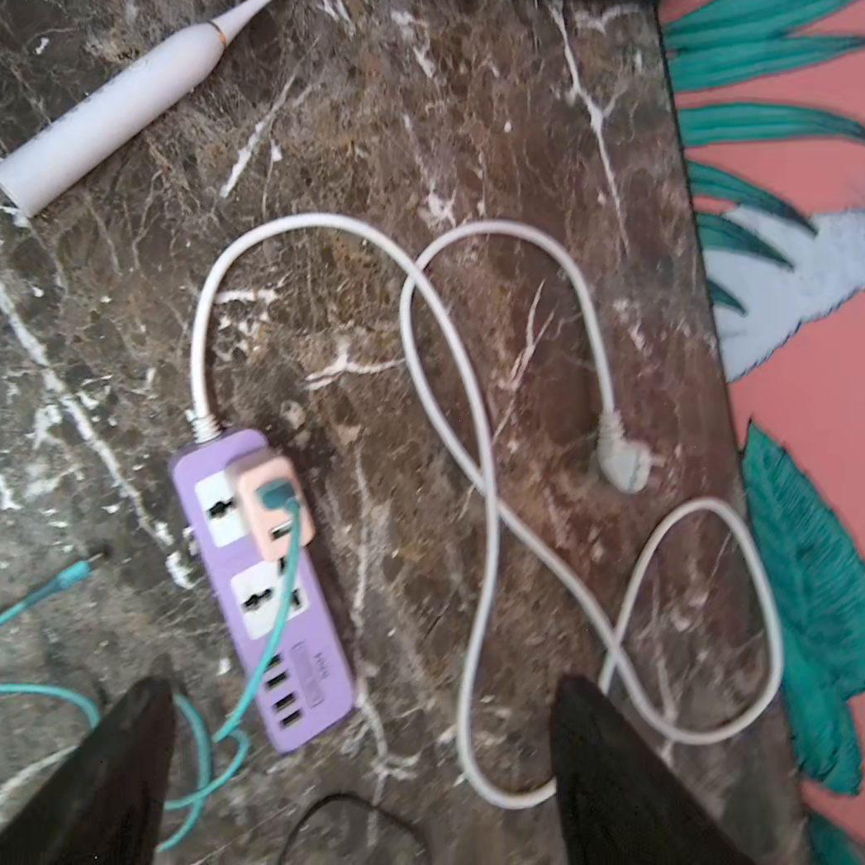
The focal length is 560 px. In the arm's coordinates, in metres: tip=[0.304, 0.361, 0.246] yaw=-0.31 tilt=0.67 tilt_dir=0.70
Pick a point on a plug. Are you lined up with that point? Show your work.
Plug: at (262, 474)
Spot straight below the gripper: (202, 526)
Gap right in the image ≈ 0.026 m
Gap up in the image ≈ 0.024 m
Image right, in the arm's axes = (cos(yaw), sin(yaw)) = (cos(-0.31), sin(-0.31)) = (0.952, -0.305)
Image up, in the arm's axes = (-sin(yaw), cos(yaw)) = (0.305, 0.952)
Move = gap right * image right + gap up * image up = 0.026 * (0.952, -0.305) + 0.024 * (0.305, 0.952) = (0.032, 0.015) m
Target = tip + move = (0.304, 0.361) + (0.032, 0.015) = (0.336, 0.376) m
Distance to move = sqrt(0.032^2 + 0.015^2) = 0.035 m
Lined up (within 0.02 m)? 0.035 >= 0.02, so no
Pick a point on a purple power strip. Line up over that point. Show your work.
Purple power strip: at (306, 694)
Spot straight below the gripper: (202, 526)
Gap right in the image ≈ 0.058 m
Gap up in the image ≈ -0.085 m
Image right, in the arm's axes = (cos(yaw), sin(yaw)) = (cos(-0.31), sin(-0.31)) = (0.952, -0.305)
Image up, in the arm's axes = (-sin(yaw), cos(yaw)) = (0.305, 0.952)
Move = gap right * image right + gap up * image up = 0.058 * (0.952, -0.305) + (-0.085) * (0.305, 0.952) = (0.029, -0.099) m
Target = tip + move = (0.304, 0.361) + (0.029, -0.099) = (0.333, 0.262) m
Distance to move = sqrt(0.029^2 + (-0.099)^2) = 0.103 m
Lined up to begin with (within 0.02 m)? 0.103 >= 0.02, so no
